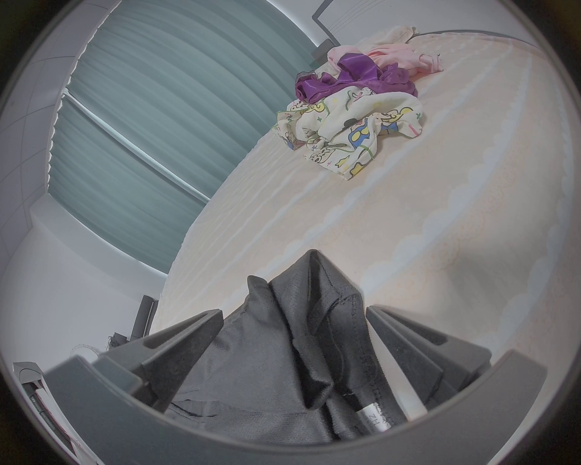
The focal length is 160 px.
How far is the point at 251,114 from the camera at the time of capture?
45.41 inches

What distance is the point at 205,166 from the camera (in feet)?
4.375

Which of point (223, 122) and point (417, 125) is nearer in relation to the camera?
point (417, 125)

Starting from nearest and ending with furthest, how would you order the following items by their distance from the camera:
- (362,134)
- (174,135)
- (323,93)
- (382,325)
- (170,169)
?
(382,325) → (362,134) → (323,93) → (174,135) → (170,169)

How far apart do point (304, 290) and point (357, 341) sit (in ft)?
0.169

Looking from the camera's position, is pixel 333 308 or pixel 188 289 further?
pixel 188 289

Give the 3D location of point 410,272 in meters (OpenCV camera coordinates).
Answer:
(0.078, 0.025, 0.085)

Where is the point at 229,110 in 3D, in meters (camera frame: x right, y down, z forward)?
(-0.526, -1.056, 1.089)

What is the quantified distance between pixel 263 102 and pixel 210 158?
0.698m

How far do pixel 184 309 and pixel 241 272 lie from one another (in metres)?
0.282

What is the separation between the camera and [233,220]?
0.398m

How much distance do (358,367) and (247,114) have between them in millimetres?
1603

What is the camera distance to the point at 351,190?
0.518 ft

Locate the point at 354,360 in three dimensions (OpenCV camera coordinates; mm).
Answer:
(41, 81, 78)

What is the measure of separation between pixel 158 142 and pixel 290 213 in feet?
5.622

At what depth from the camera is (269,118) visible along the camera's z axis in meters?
1.208

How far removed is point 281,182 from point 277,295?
0.226 meters

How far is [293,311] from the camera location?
0.350ft

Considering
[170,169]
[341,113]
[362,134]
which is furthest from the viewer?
[170,169]

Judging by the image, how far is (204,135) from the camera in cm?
116.8

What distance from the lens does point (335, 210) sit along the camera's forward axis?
161mm

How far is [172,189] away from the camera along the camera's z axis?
137.6 cm

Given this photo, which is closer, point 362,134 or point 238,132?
point 362,134
